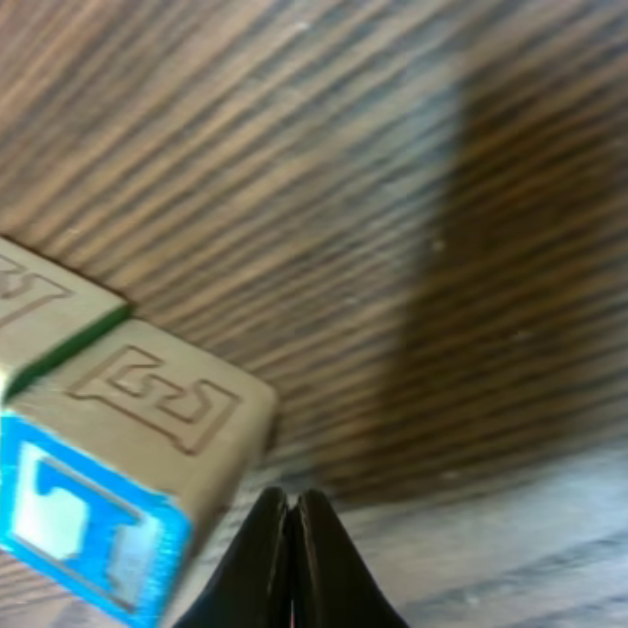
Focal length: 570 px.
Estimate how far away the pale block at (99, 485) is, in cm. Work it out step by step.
True span ≈ 4.1 cm
Edges: (46, 573), (186, 344)
Apparent span = √((186 − 46)² + (573 − 344)²) = 268 px
Distance = focal length × true span ÷ apparent span = 570 × 4.1 ÷ 268 = 8.7 cm
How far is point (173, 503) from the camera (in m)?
0.074
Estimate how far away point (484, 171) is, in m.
0.071
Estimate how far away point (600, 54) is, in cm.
6.2
